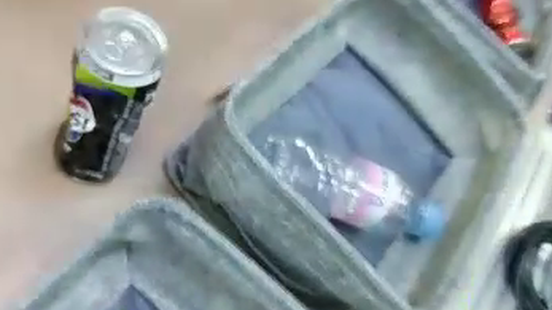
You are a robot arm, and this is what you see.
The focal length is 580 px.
Q1. If a laser pointer's dot moved from the labelled plastic bottle at pixel (353, 189) to the dark can at pixel (121, 53) on a screen displaying this picture, would it travel left or right?
A: left
B: right
A1. A

Q2. If the camera were centred on the red can at pixel (495, 5) and should pan to centre the labelled plastic bottle at pixel (353, 189), which pan direction would be an error, left or right?
A: left
B: right
A2. B

Q3. For which would a laser rangefinder at the camera measure a shorter light flight time: the dark can at pixel (121, 53) or the red can at pixel (495, 5)?
A: the red can
B: the dark can
A3. B

Q4. Were the wrist camera rolled upside down about its lens axis, would the red can at pixel (495, 5) show up to the right or left of the dark can at pixel (121, 53)?
A: left
B: right
A4. A

